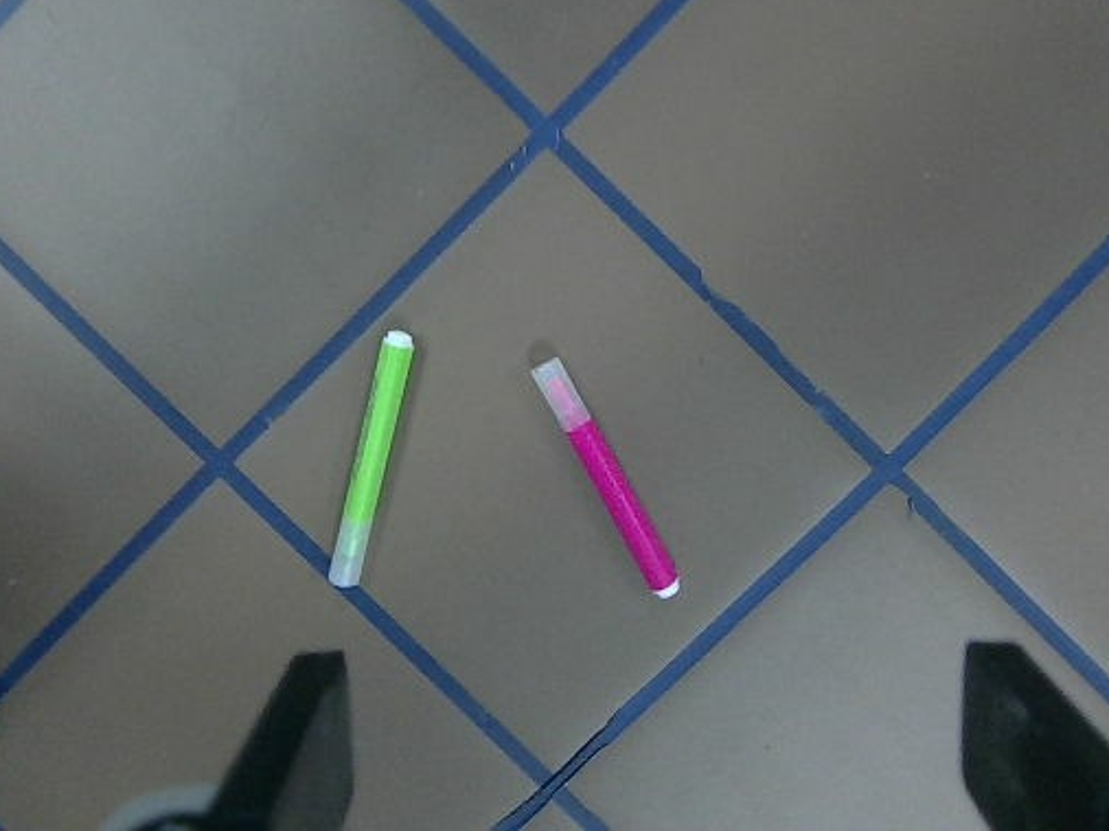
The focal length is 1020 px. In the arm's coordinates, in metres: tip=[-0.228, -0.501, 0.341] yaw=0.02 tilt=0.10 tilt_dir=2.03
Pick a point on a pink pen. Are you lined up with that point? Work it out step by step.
Pink pen: pixel (610, 476)
Where the gripper would land: (633, 407)
Gap right in the image ≈ -0.012 m
Gap up in the image ≈ -0.034 m
Image right, in the arm's axes = (cos(yaw), sin(yaw)) = (cos(0.02), sin(0.02)) = (1.000, 0.020)
Image up, in the arm's axes = (-sin(yaw), cos(yaw)) = (-0.020, 1.000)
Move = gap right × image right + gap up × image up = -0.012 × (1.000, 0.020) + (-0.034) × (-0.020, 1.000) = (-0.011, -0.034) m
New position = tip + move = (-0.228, -0.501) + (-0.011, -0.034) = (-0.239, -0.535) m
Distance to move = √((-0.011)² + (-0.034)²) = 0.036 m
Lined up (within 0.02 m)? 0.036 ≥ 0.02, so no
